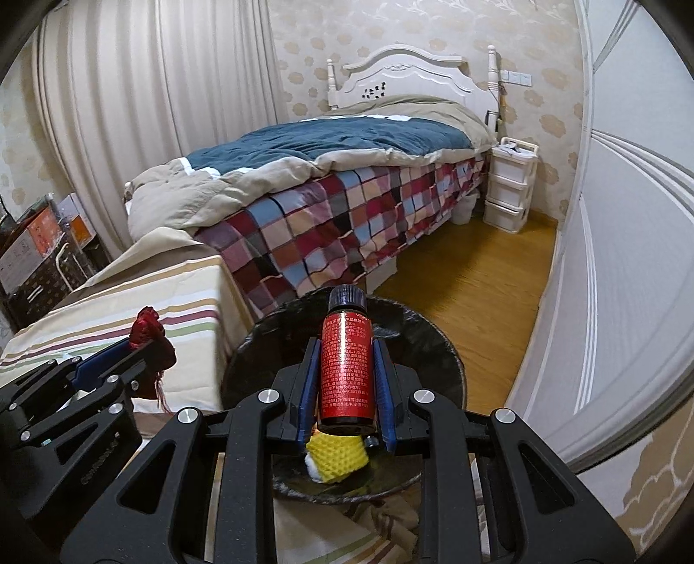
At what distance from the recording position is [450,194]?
3.843 feet

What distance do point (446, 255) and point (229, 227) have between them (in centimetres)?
115.9

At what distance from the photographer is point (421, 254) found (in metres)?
1.391

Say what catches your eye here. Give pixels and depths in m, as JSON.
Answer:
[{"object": "red bottle", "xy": [346, 369], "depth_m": 0.099}, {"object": "black-lined bin", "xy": [451, 373], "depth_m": 0.267}]

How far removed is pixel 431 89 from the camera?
153.9 centimetres

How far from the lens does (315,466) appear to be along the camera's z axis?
0.262 m

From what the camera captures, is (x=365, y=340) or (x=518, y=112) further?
(x=518, y=112)

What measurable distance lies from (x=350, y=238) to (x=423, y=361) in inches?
19.99

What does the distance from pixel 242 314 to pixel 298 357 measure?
0.360ft

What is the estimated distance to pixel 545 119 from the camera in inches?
45.50

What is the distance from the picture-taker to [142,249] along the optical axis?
339mm

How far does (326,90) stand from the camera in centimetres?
212.1

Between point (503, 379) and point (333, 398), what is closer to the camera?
point (333, 398)

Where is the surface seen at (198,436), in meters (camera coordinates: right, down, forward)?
(-0.041, 0.043, 0.056)

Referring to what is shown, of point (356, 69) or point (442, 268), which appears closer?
point (442, 268)

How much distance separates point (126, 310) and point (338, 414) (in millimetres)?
359

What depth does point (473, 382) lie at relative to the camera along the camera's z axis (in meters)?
0.801

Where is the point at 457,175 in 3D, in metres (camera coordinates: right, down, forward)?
(0.546, -0.518, 1.182)
